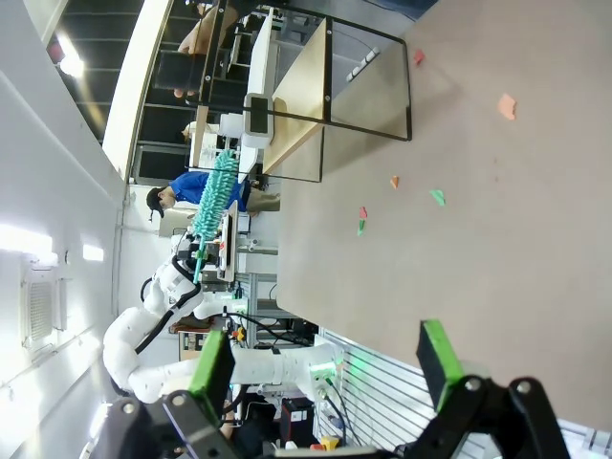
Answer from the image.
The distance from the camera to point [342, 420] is 932 millimetres.
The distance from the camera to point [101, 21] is 4591 millimetres.
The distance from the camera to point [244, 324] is 2382 millimetres.
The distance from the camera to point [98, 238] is 4086 millimetres.
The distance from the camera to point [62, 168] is 2723 millimetres.
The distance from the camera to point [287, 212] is 1193 millimetres.
